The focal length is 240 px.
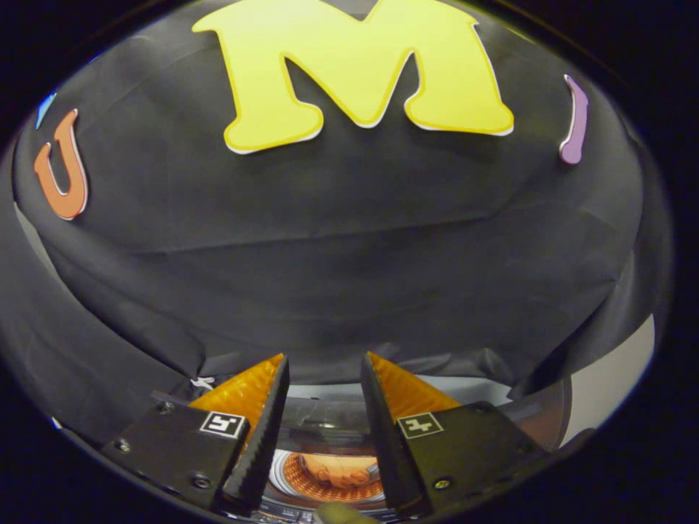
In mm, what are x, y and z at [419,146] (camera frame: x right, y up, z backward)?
(96, 176, -267)

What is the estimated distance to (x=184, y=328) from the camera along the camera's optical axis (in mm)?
598

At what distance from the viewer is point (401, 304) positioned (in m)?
0.514

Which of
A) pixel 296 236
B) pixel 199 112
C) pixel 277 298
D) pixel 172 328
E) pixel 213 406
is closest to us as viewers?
pixel 213 406

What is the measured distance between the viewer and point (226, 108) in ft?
0.664

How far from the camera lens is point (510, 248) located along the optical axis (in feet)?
1.357

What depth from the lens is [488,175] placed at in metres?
0.297

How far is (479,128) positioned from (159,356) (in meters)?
1.229

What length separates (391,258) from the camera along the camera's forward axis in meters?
0.416

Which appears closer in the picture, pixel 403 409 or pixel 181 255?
pixel 403 409

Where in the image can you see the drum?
(338, 469)

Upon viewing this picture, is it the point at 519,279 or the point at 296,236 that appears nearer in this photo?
the point at 296,236

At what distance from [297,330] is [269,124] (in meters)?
0.526

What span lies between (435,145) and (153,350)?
1.112 m

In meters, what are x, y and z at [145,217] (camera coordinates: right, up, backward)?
(-0.377, 0.098, -0.305)

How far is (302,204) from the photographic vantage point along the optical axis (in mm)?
328

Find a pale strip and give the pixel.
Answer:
[470, 389]

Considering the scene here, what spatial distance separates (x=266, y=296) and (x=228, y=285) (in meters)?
0.090

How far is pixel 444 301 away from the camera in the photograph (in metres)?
0.518
